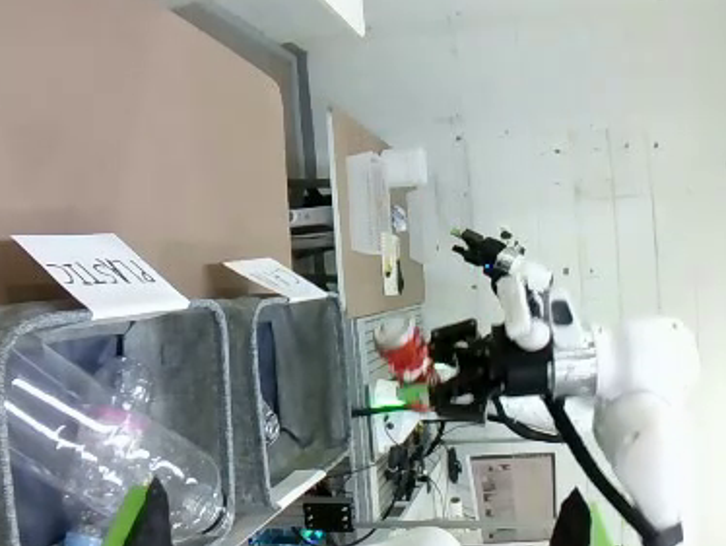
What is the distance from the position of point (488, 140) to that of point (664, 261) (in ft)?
2.567

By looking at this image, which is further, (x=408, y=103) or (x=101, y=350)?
(x=408, y=103)

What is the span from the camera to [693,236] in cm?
235.3

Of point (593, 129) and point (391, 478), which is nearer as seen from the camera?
point (391, 478)

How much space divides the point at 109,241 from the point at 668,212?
2.292 m

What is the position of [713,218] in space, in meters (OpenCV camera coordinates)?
(1.270, -0.225, 2.336)

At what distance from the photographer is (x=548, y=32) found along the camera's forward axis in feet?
8.246

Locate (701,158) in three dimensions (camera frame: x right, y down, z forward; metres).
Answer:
(1.234, -0.444, 2.352)

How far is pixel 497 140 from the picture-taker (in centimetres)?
256.0

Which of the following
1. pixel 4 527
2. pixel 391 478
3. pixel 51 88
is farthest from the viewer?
pixel 391 478

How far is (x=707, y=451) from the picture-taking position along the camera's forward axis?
2.327 meters

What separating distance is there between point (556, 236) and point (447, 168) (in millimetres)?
476

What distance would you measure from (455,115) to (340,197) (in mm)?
1525

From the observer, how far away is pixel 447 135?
2.613 metres

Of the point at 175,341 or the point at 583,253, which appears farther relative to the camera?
the point at 583,253

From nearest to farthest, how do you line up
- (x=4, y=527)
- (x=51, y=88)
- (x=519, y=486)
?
(x=4, y=527) < (x=51, y=88) < (x=519, y=486)

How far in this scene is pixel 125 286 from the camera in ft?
1.480

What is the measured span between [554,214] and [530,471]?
3.189 feet

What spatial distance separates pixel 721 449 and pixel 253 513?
2253 millimetres

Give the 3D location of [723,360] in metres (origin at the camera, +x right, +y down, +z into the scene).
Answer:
(1.316, 0.284, 2.317)

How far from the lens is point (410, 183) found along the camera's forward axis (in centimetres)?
142.8

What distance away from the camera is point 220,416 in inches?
23.60

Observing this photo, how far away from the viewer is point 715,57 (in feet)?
7.677
